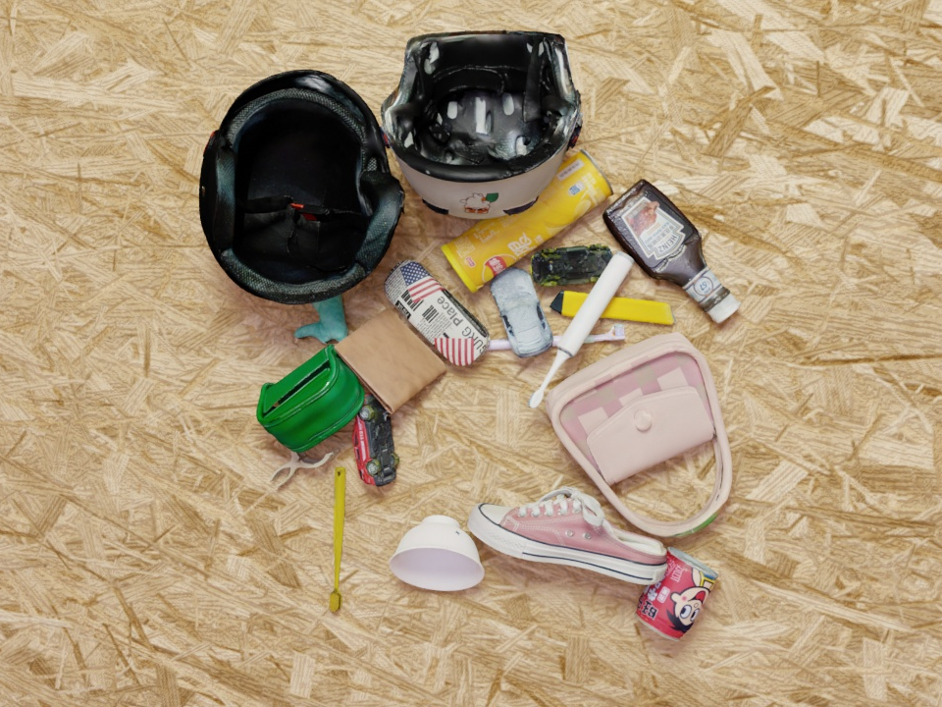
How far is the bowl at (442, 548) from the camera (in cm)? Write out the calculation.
Opposite edges: (389, 567), (483, 567)
Real size across the line of sight ≈ 11.8 cm
Size in the image = 483 - 389 = 94 px
Focal length ≈ 900 px
Depth = focal length * real size / size in the image = 900 * 11.8 / 94 = 113.0 cm
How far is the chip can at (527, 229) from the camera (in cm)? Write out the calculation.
Opposite edges: (454, 270), (600, 169)
Real size across the line of sight ≈ 22.0 cm
Size in the image = sqrt((600 - 454)^2 + (270 - 169)^2) = 178 px
Depth = focal length * real size / size in the image = 900 * 22.0 / 178 = 111.2 cm
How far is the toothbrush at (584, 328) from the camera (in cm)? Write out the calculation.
Opposite edges: (627, 254), (529, 406)
Real size across the line of sight ≈ 22.0 cm
Size in the image = sqrt((627 - 529)^2 + (406 - 254)^2) = 181 px
Depth = focal length * real size / size in the image = 900 * 22.0 / 181 = 109.4 cm
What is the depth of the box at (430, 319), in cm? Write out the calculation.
Opposite edges: (391, 270), (479, 357)
Real size across the line of sight ≈ 15.9 cm
Size in the image = sqrt((479 - 391)^2 + (357 - 270)^2) = 124 px
Depth = focal length * real size / size in the image = 900 * 15.9 / 124 = 115.4 cm
